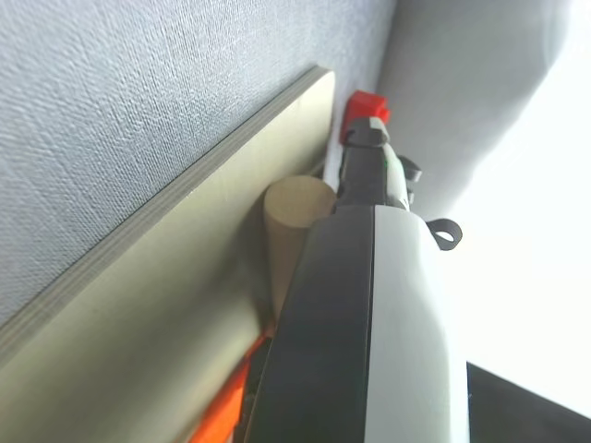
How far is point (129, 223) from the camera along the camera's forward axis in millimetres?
66

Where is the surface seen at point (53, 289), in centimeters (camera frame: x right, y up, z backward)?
(-5.0, -1.0, -5.7)

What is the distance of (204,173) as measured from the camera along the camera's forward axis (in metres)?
0.07

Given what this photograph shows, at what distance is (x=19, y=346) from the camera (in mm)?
52

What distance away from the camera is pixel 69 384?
0.07 meters

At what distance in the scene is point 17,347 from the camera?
0.05m

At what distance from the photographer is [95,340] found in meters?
0.07

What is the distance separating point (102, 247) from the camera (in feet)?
0.20

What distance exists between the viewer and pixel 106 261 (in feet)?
0.20

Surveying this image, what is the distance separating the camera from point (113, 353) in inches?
2.93
